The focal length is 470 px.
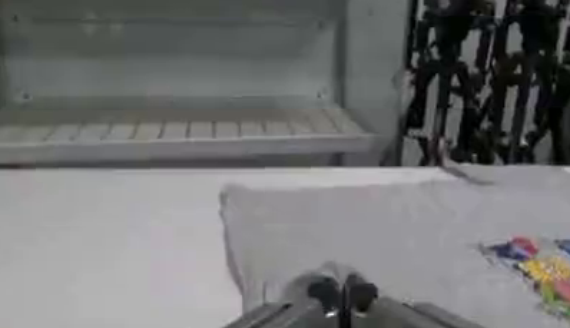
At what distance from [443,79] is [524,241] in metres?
0.783

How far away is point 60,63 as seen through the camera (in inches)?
50.75

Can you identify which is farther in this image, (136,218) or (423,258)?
(136,218)

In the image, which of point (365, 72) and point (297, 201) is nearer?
point (297, 201)

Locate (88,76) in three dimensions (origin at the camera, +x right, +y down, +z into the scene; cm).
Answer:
(-52.9, -23.5, 131.0)

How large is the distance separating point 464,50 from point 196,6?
738mm

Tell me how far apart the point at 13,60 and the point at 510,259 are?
1285 millimetres

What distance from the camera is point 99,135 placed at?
1.062m

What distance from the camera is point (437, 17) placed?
120.8 cm

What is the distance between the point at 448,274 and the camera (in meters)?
0.443

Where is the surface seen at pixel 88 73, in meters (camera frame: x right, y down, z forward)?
(-0.528, -0.242, 1.308)

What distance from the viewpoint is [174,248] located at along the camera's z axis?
0.488m

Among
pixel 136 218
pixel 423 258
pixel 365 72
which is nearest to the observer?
pixel 423 258

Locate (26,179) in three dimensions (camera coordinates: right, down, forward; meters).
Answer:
(-0.345, 0.022, 0.651)

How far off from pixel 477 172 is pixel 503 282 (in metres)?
0.302

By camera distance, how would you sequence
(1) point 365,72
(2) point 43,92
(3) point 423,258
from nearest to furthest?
(3) point 423,258, (1) point 365,72, (2) point 43,92

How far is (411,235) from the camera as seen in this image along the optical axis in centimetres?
51.8

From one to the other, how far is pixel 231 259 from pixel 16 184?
347 millimetres

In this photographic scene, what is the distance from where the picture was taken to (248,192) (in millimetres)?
617

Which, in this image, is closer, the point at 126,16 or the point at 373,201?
the point at 373,201

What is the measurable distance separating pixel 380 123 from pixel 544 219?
548 mm

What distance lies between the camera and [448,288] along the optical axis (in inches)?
16.56

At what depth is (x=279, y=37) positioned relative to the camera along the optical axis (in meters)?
1.352
